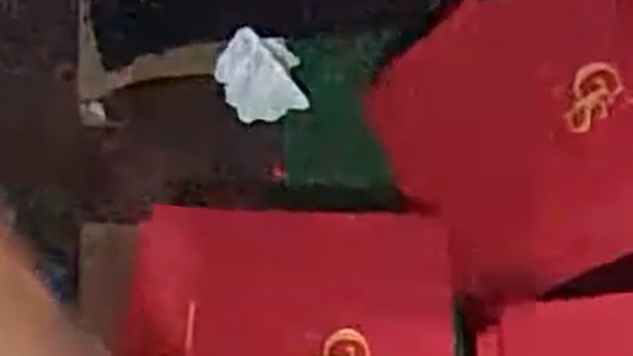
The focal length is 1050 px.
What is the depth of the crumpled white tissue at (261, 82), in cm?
55.8
